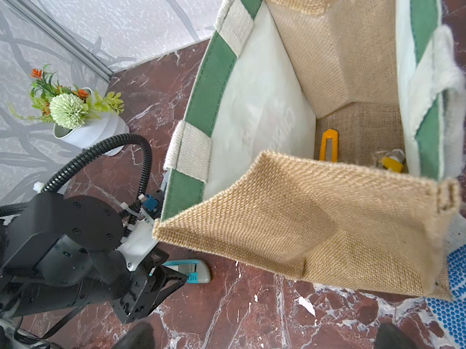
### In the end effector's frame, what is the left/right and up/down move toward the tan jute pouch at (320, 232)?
5.6 cm to the right and 5.7 cm down

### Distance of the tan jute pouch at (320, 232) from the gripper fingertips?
16.3 cm

